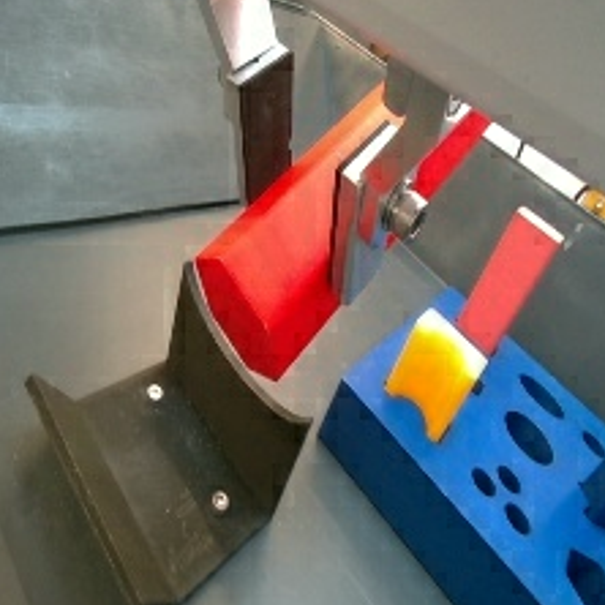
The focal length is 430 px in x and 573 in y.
The point at <36, 382> sits 23 centimeters from the camera.
Relative to the camera, the point at <189, 61> sits at a depth of 49 centimeters.
The depth of the point at <235, 483> is 28 centimeters.
Out of the point at <192, 25> and the point at <516, 532>, closest to the camera is the point at <516, 532>.
